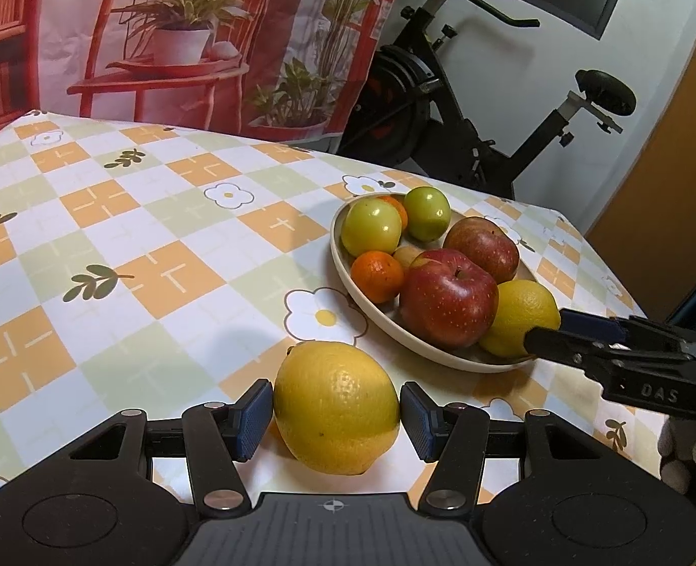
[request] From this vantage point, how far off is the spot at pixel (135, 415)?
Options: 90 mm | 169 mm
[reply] 90 mm
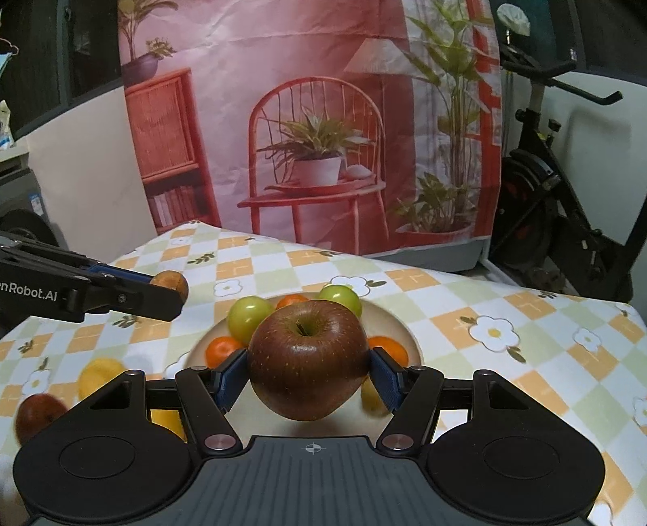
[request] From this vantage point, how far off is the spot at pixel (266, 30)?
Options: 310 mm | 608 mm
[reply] 608 mm
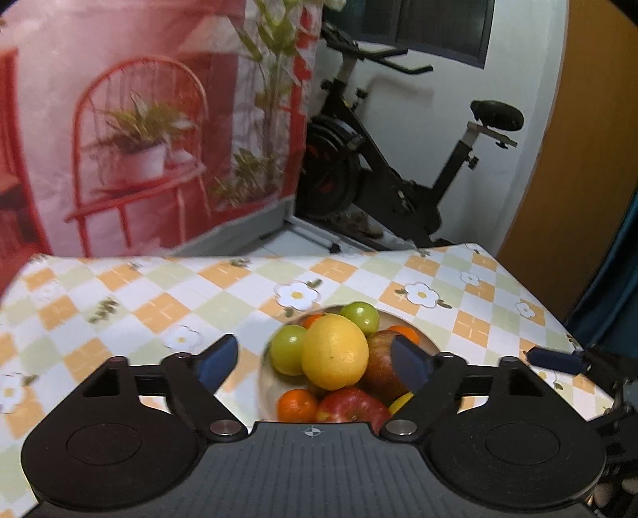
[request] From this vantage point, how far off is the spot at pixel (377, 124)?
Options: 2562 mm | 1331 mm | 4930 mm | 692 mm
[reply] 1331 mm
